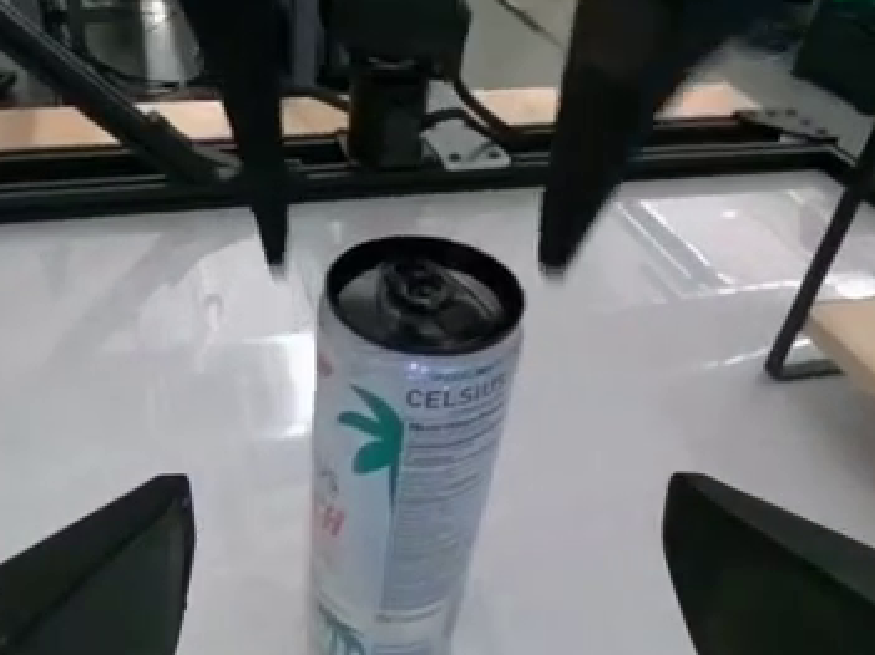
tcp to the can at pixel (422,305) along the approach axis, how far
0.112 meters
